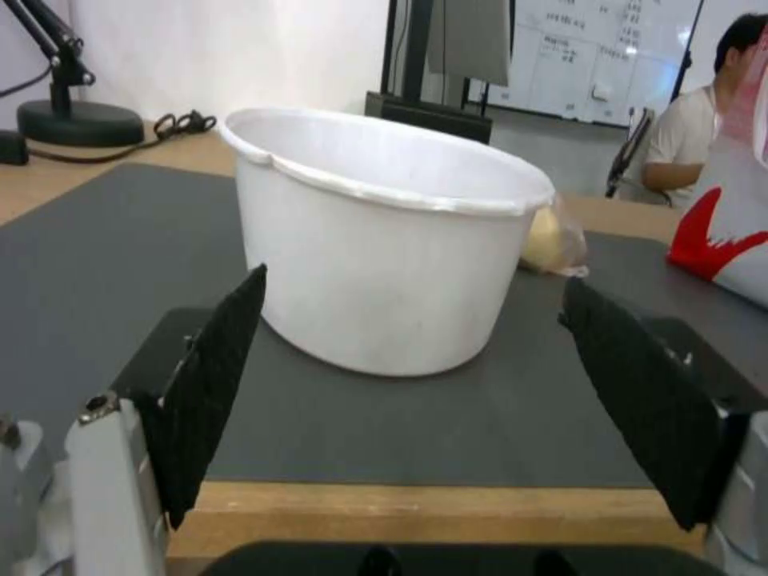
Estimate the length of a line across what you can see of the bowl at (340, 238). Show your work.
Actual span ≈ 16.9 cm
Edges: (240, 216), (512, 277)
Span in the image = √((512 − 240)² + (277 − 216)²) = 279 px
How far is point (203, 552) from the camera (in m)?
0.165
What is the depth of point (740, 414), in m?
0.071
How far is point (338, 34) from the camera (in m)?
0.700
